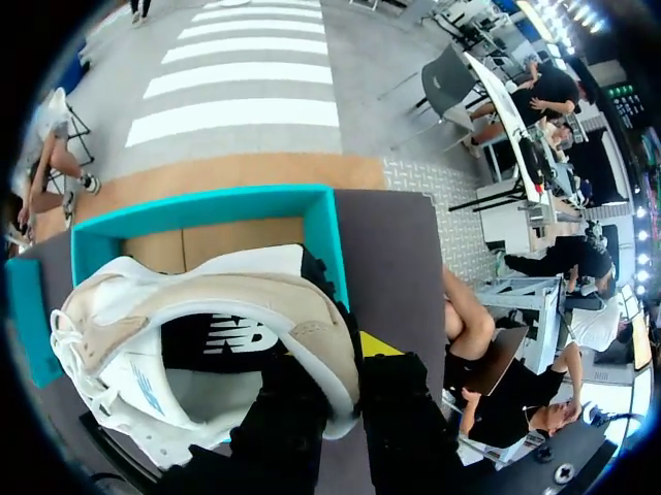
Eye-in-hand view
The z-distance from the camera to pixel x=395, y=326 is 42.9 cm.
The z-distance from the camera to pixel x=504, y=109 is 95.4 cm.
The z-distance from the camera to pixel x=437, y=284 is 48.4 cm.
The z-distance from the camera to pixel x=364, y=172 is 129.1 cm.
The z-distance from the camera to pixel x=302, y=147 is 117.0 cm.
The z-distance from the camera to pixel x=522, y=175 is 90.7 cm.
